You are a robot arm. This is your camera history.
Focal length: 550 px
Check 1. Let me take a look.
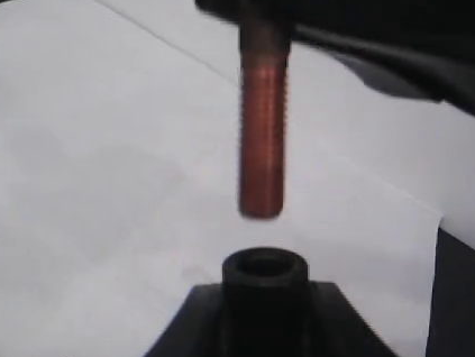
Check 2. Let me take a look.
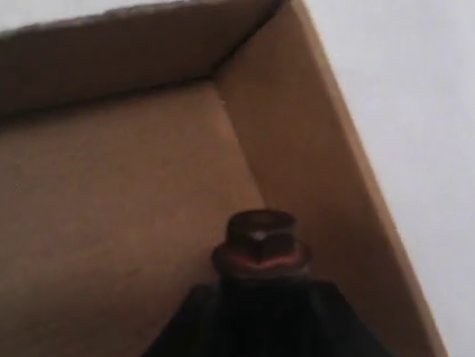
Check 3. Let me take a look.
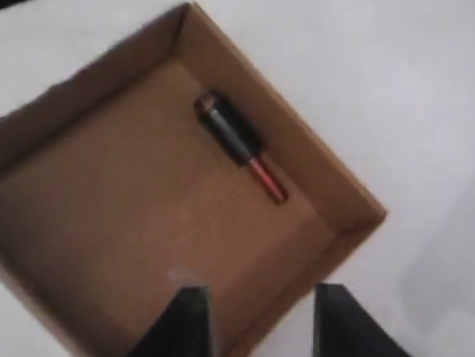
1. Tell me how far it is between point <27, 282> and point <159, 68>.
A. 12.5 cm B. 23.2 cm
A
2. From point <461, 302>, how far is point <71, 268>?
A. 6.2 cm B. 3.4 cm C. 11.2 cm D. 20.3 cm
D
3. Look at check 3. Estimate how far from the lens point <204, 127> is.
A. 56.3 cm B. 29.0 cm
B
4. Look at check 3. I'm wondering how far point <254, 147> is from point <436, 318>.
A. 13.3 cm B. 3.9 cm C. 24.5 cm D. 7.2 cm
A
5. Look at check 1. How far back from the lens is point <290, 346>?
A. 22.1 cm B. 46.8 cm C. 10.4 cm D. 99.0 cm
C
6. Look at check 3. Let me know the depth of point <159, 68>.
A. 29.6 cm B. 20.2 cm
A
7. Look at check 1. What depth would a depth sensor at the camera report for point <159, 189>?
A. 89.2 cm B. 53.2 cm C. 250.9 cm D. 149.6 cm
B
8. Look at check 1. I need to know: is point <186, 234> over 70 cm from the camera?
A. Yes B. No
B
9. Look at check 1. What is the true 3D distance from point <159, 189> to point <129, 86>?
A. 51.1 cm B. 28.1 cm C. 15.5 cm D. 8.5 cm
C
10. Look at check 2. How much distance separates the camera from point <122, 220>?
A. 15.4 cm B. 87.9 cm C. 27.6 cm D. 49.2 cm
A
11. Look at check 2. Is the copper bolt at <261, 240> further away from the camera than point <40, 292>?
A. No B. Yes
A
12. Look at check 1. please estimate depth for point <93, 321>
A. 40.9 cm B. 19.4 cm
A
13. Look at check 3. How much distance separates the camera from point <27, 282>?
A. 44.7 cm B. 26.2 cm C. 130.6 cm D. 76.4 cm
B
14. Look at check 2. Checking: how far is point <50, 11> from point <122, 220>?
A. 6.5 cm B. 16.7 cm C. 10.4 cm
A
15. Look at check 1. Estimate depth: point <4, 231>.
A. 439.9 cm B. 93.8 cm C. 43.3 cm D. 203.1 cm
C
